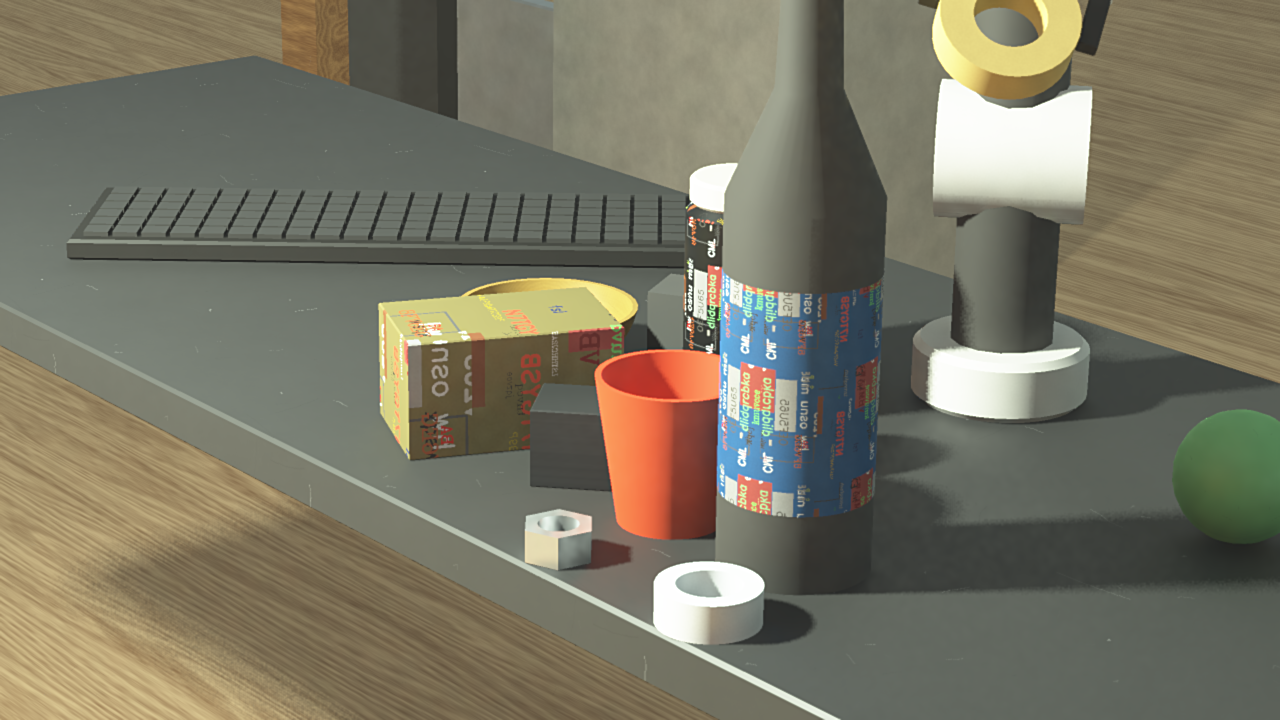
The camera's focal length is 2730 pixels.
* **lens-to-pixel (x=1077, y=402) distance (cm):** 153
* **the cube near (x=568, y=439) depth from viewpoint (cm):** 141
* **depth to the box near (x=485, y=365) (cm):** 145
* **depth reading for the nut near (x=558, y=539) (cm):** 131
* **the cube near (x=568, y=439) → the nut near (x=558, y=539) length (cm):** 11
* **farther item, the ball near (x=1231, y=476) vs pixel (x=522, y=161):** pixel (x=522, y=161)
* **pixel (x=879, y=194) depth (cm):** 125
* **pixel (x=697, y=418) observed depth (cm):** 133
